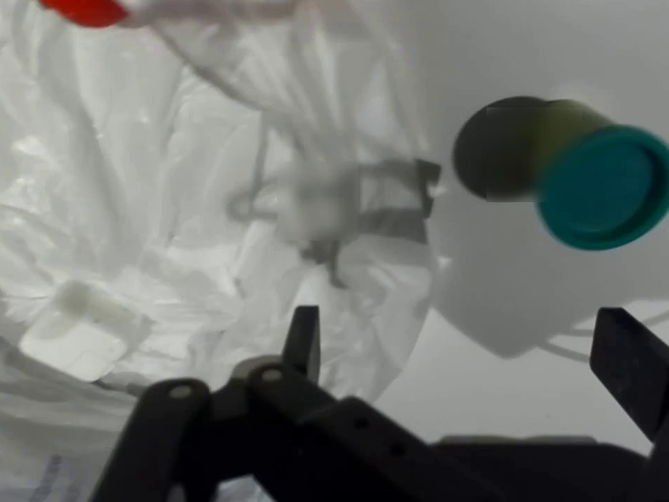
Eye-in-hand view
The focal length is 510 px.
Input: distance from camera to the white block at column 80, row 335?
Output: roughly 271 millimeters
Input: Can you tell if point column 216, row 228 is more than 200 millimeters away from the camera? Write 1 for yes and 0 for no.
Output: 1
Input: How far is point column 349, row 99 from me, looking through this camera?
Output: roughly 221 millimeters
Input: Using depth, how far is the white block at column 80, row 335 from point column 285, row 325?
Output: roughly 105 millimeters
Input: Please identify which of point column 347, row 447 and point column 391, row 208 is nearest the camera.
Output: point column 347, row 447
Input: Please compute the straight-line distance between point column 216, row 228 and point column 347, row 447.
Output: roughly 195 millimeters
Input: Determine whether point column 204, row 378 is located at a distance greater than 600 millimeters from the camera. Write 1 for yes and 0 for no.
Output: 0
